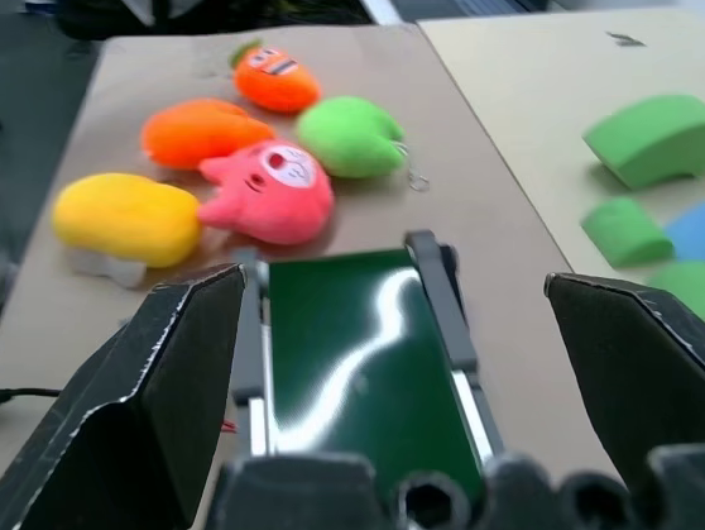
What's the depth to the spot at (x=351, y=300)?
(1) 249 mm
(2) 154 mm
(1)
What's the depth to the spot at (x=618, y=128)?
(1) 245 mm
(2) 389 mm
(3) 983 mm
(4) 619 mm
(2)
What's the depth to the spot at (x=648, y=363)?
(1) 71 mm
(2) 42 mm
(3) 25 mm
(1)
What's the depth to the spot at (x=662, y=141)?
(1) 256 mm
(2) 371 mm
(2)
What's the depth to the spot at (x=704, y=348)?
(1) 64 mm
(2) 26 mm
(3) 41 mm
(1)
